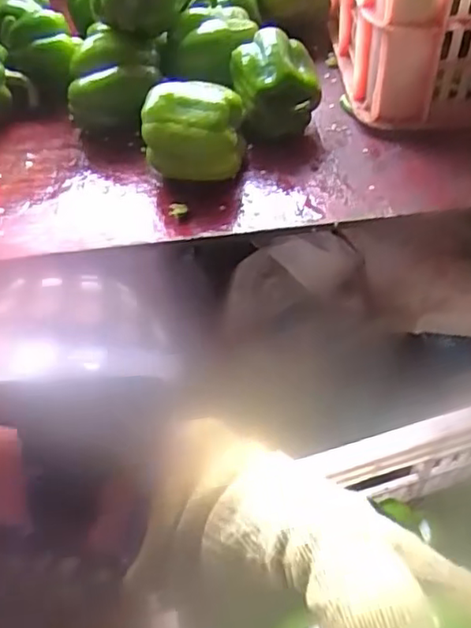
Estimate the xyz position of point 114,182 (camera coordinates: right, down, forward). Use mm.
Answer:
(-107, -116, 544)

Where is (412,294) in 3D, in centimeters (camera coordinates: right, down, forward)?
(16.5, -1.9, 58.3)

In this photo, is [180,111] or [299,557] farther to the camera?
[180,111]

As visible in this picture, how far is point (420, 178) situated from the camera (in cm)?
52.0

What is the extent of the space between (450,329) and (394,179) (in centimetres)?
15.2

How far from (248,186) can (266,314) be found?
0.224m

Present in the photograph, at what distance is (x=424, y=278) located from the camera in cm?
57.2

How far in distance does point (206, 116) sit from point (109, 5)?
17.3cm

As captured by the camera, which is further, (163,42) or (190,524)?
(163,42)

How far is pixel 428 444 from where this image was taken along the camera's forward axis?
0.467m

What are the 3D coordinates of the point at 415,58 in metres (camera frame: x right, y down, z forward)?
(0.149, -0.212, 0.506)

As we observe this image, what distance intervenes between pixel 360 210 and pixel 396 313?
14.1 cm

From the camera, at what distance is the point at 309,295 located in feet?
2.295

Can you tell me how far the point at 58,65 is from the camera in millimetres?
567

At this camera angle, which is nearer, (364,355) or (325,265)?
(325,265)

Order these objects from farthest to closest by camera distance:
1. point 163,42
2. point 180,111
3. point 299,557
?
point 163,42, point 180,111, point 299,557

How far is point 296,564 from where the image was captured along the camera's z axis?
20.7cm

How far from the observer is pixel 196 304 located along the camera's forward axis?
727 millimetres

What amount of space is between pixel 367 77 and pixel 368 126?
4.4 cm

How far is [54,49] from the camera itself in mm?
583

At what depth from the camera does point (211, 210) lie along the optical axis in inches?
20.53

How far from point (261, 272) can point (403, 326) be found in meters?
0.163

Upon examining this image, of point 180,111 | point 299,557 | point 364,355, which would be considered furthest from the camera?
point 364,355
